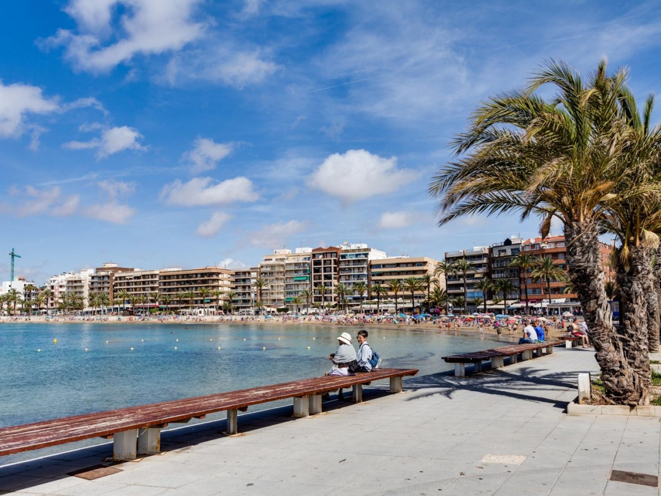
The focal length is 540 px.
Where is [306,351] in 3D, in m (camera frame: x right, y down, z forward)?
(-1.98, 8.39, 43.59)

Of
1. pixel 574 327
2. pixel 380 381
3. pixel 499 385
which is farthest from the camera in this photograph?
pixel 574 327

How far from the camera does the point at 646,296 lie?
1690cm

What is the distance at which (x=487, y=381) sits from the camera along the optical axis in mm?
14770

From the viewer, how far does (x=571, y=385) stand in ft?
44.8

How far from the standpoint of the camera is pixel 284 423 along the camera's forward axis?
992 centimetres

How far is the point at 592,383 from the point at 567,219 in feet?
14.3

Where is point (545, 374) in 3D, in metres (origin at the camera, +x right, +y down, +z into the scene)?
(6.25, 3.69, 15.83)

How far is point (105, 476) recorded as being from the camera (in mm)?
6640

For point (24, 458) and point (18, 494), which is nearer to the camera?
point (18, 494)

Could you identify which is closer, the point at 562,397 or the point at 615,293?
the point at 562,397

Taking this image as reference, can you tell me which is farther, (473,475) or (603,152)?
(603,152)

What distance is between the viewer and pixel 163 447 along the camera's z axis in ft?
27.0

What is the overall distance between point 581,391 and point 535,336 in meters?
13.1

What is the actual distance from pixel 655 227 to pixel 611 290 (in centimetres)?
5978

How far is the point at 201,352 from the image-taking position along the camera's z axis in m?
46.3

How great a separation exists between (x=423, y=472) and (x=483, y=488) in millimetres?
876

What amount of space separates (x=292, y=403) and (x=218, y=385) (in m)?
9.33

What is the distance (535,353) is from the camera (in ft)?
71.8

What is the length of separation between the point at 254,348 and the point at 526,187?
40.2 meters

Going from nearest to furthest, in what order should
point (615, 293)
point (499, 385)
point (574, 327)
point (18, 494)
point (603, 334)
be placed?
point (18, 494)
point (603, 334)
point (499, 385)
point (574, 327)
point (615, 293)

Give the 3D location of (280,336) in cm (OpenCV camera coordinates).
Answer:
(-646, 1138, 6890)

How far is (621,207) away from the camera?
560 inches
